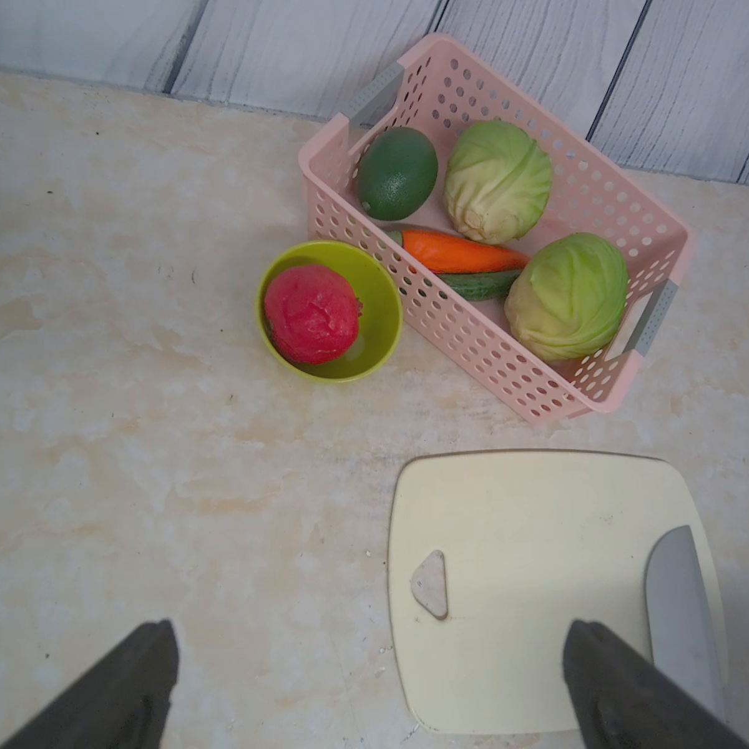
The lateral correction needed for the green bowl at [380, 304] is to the right.
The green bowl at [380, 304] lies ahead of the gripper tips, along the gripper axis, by 27.0 centimeters.
